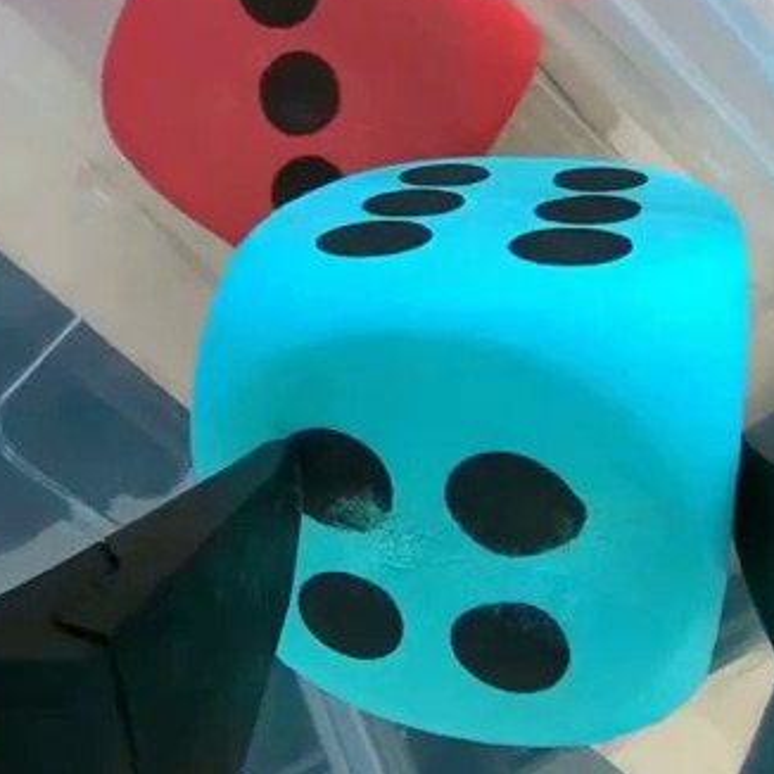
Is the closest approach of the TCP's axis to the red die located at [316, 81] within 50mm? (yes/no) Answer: No
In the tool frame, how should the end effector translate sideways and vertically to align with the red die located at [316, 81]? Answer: 41mm to the left; 51mm up
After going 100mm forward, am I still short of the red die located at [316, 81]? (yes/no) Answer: No
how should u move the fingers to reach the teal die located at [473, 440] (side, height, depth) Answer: 8mm to the left; 10mm up; 7mm back
